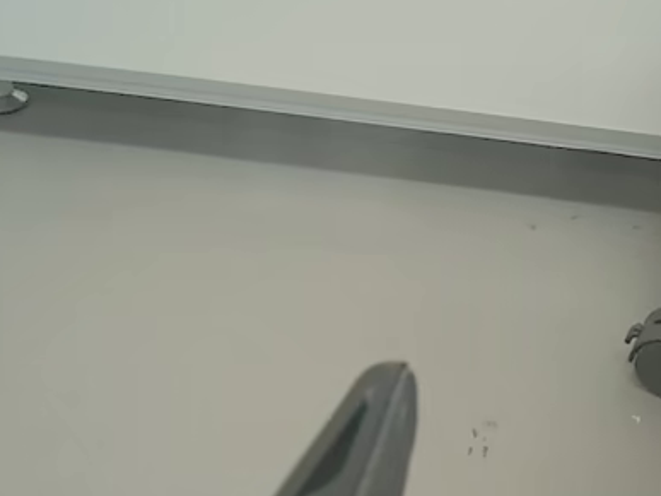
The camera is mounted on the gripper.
Depth estimate for the spot at (2, 300), please. Round it.
about 62 cm
What's the camera depth reading for the spot at (221, 81)? Round it.
about 68 cm
Given 24 cm, is the spot at (415, 339) nearer the camera than that? Yes or no?
no
Work out how far the spot at (313, 52) is from the camera's viewpoint. Round it.
about 64 cm
